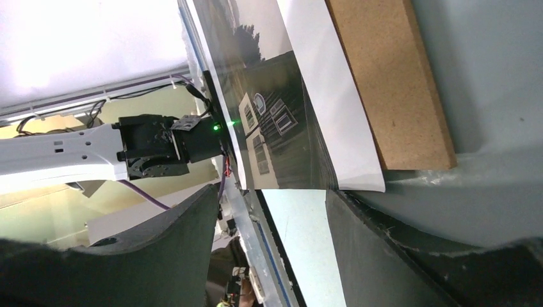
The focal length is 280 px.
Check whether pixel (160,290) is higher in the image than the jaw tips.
no
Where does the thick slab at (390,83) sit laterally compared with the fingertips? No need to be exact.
0.04 m right
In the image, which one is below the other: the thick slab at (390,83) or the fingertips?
the fingertips
